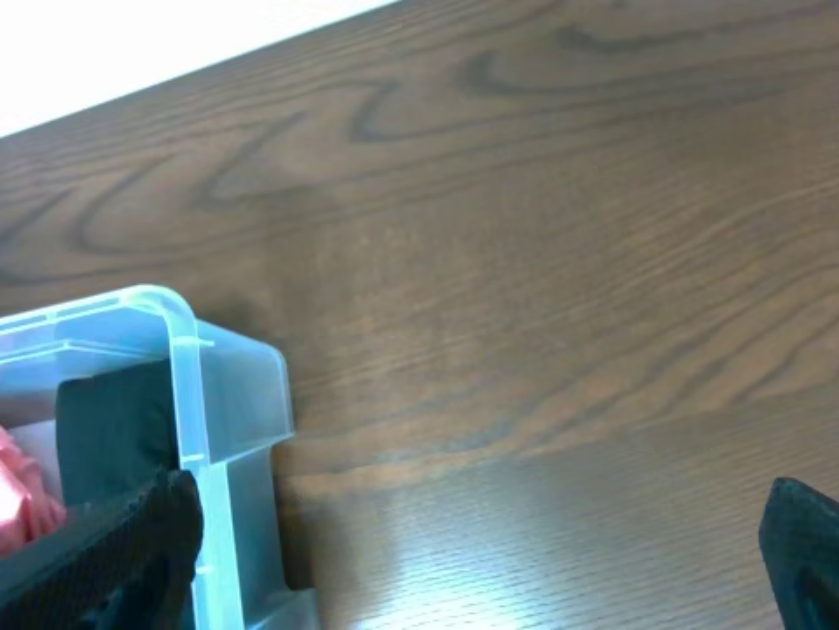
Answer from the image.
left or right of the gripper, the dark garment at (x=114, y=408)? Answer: Left
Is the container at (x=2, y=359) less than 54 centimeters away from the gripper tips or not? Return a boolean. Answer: True
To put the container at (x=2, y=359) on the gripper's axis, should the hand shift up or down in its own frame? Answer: Down
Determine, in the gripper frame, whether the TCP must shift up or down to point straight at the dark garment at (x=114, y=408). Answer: Down
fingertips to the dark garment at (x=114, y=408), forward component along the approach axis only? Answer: 23.0 centimeters
